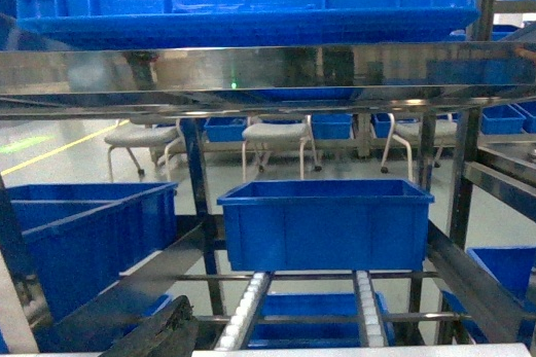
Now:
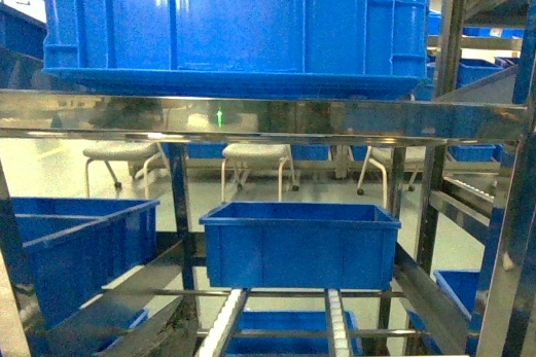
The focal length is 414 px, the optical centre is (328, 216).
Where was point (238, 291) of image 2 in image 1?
[260, 275]
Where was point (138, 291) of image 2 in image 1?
[158, 277]
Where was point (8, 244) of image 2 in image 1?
[3, 232]
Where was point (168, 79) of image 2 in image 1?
[163, 28]
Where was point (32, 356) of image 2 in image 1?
[40, 350]
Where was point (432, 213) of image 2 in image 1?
[466, 186]
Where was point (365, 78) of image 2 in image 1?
[400, 12]
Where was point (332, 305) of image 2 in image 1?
[362, 287]
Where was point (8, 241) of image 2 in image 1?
[3, 229]
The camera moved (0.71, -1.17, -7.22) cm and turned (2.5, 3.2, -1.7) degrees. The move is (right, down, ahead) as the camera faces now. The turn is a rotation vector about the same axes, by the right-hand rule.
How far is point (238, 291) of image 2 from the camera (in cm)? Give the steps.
Same point in image 1: (260, 275)
Lens distortion: small
Without the rotation = (260, 275) rotated by (-2.5, -3.2, 1.7) degrees = (233, 292)
Shift in x = 233 − 238 = -5 px, too small to triangulate
Depth by eye ≈ 97.8 cm
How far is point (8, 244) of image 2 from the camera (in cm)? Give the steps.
Same point in image 1: (3, 232)
Lens distortion: small
Without the rotation = (3, 232) rotated by (-2.5, -3.2, 1.7) degrees = (-38, 241)
Shift in x = -38 − 8 = -46 px
Pixels from centre = -38 − 328 = -366 px
Depth = (focal length × move right − pixels from centre × move ahead) ÷ shift = (414 × 0.71 − (-366) × (-7.22)) ÷ (-46) = (293.94 − 2642.52) ÷ (-46) = -2348.58 ÷ (-46) = 51.1 cm
